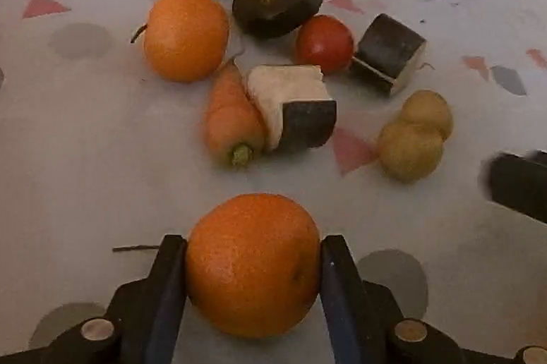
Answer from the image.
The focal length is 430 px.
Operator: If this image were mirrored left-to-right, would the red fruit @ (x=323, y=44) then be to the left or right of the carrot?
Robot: Left
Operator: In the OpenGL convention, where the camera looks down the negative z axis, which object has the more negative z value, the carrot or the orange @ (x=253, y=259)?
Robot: The carrot
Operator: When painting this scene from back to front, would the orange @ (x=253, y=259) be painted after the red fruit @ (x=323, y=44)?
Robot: Yes
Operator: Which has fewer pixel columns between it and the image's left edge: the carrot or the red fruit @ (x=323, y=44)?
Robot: The carrot
